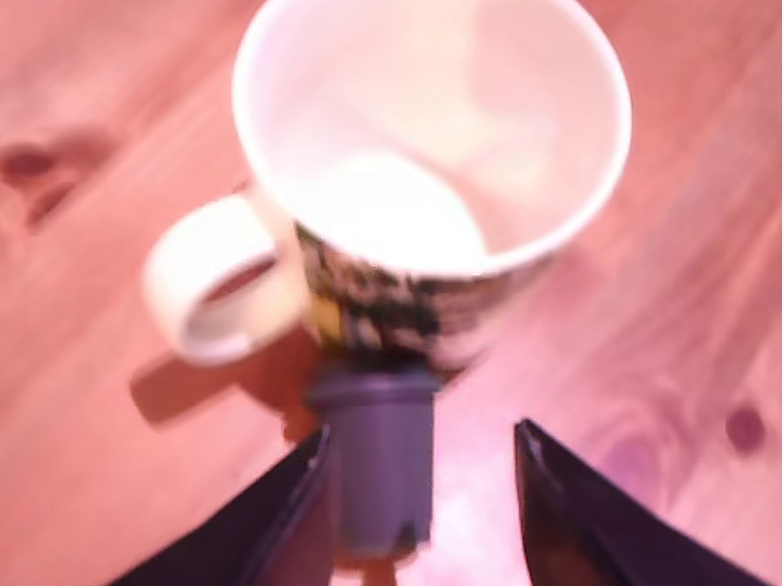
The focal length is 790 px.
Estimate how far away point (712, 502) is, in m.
0.212
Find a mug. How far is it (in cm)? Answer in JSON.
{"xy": [431, 97], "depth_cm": 21.7}
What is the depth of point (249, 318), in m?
0.196
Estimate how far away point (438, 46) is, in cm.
20.0
